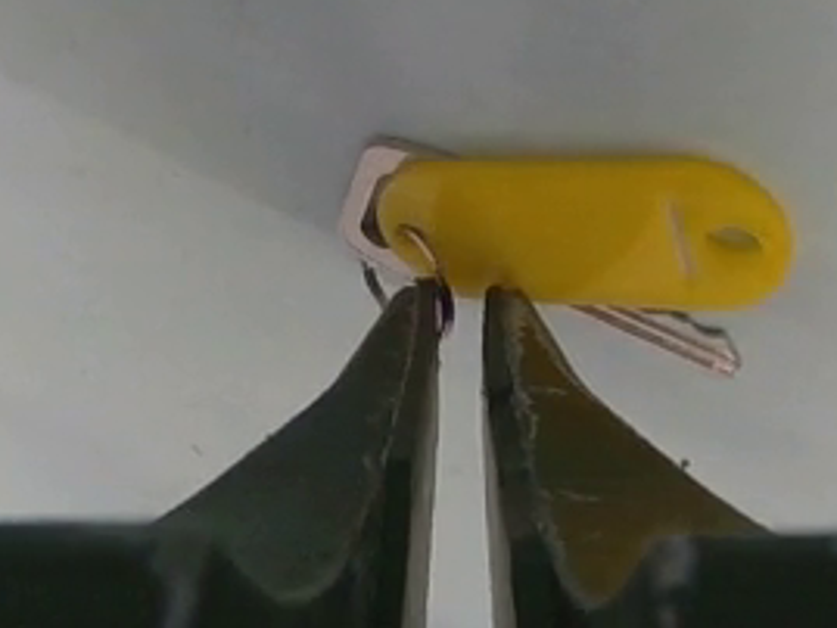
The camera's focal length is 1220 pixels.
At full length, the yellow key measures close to 49 millimeters.
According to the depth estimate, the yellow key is 136 millimeters from the camera.
